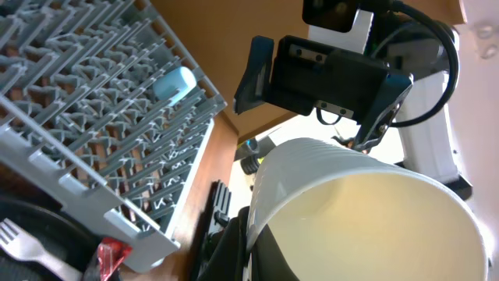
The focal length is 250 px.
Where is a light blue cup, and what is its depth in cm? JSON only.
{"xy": [179, 79], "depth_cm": 59.9}
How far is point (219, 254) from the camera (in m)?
0.066
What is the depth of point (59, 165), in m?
0.308
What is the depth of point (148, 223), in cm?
34.1
